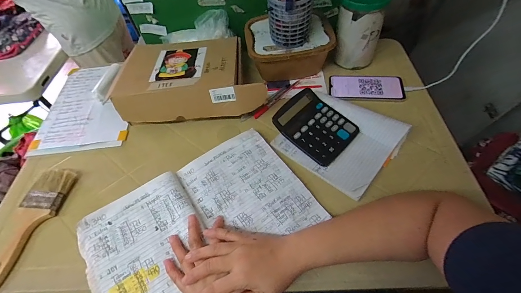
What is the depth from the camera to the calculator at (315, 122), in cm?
51.8
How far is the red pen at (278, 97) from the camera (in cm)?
60.5
